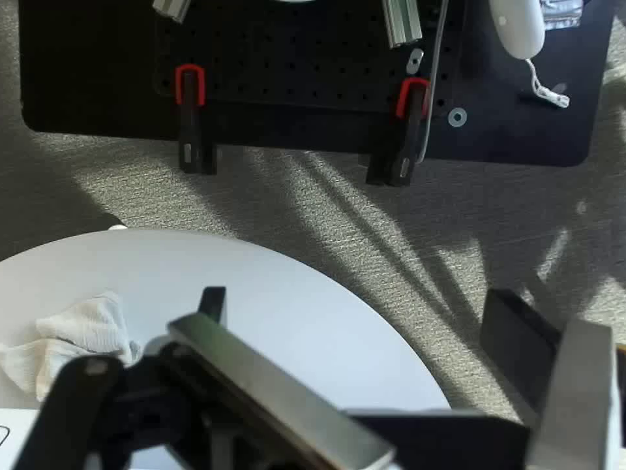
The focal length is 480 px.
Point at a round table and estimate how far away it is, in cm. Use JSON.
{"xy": [265, 275], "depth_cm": 68.0}
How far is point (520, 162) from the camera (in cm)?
49.2
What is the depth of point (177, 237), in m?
0.675
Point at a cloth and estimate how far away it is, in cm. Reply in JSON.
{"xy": [85, 332], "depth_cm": 65.4}
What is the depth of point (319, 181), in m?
1.385
